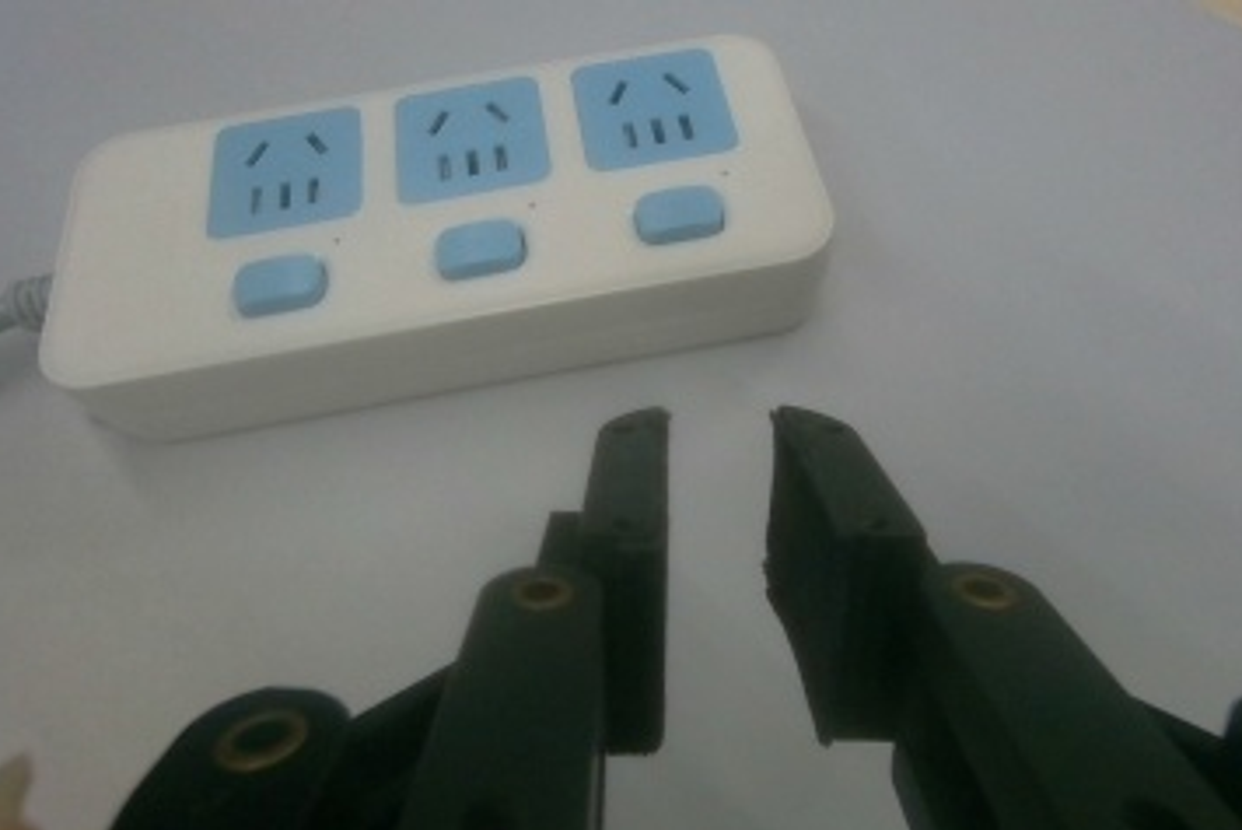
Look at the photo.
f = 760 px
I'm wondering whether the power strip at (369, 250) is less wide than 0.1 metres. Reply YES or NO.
YES
